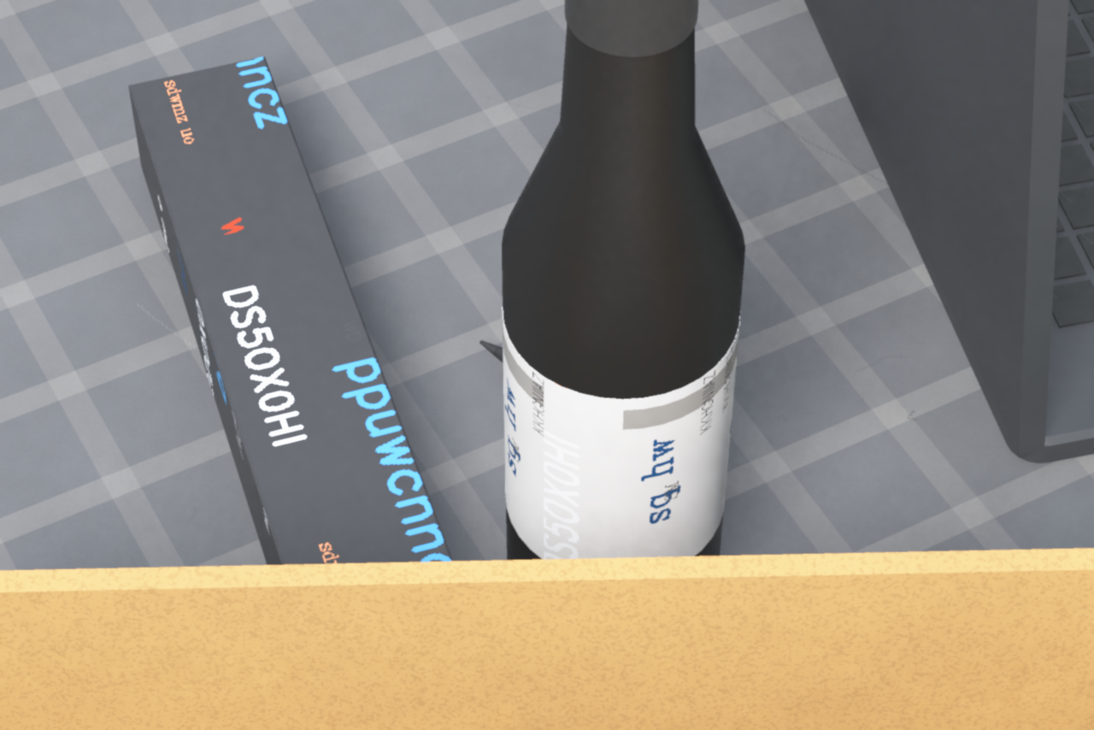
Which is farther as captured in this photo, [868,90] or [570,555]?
[868,90]

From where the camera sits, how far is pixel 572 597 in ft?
2.006

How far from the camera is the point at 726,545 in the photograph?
763mm

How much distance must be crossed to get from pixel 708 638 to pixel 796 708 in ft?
0.125

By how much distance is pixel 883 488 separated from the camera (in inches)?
30.60

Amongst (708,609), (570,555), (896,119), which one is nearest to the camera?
(708,609)

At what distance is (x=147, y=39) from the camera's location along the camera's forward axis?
2.970ft

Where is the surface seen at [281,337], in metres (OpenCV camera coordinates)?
(-0.077, -0.008, 0.765)

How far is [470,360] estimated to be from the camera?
81.0 centimetres

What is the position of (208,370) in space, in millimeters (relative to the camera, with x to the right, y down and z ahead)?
(-102, 2, 797)

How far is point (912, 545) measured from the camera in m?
0.763

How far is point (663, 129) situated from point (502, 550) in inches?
7.71

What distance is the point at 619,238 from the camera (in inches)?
24.36

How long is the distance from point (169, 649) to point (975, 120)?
0.873ft

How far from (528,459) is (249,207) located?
0.161 metres

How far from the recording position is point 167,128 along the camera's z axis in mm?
822

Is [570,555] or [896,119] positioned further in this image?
[896,119]

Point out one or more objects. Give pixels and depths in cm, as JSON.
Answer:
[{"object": "box", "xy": [279, 325], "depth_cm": 76.8}]
